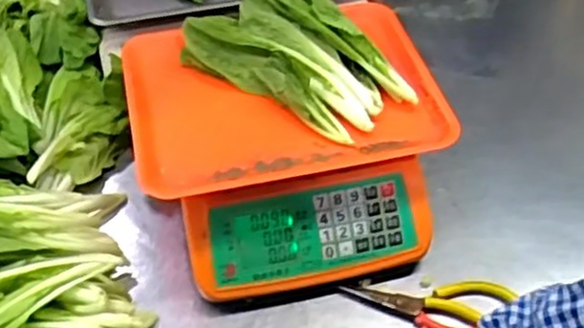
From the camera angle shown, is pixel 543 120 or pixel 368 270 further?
pixel 543 120

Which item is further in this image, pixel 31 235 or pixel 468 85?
pixel 468 85

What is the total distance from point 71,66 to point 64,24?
0.049m

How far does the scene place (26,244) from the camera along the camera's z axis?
24.96 inches

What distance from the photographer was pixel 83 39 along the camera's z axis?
2.662ft

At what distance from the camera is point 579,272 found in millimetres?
701

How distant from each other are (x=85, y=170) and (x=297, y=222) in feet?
0.821

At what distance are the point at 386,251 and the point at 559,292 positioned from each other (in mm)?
259

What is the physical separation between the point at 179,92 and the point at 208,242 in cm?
16.2

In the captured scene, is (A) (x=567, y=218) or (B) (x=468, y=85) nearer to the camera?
(A) (x=567, y=218)

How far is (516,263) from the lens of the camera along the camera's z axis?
2.297ft

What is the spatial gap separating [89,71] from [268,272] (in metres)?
0.336

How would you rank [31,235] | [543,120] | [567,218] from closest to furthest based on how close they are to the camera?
[31,235]
[567,218]
[543,120]

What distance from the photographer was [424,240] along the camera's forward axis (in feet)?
2.226

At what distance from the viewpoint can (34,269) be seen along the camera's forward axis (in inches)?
24.10

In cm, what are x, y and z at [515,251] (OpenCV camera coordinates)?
(22.6, 8.8, 70.3)

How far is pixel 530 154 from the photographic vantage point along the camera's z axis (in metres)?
0.807

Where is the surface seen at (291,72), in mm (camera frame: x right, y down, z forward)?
(-1, -89, 673)

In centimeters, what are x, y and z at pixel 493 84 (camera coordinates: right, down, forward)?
(25.3, -10.0, 87.4)

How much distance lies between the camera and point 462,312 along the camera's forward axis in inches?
25.80

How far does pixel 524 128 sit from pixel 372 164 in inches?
10.95

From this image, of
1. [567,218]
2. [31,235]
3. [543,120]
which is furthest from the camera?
[543,120]

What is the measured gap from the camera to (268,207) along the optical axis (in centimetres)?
65.6
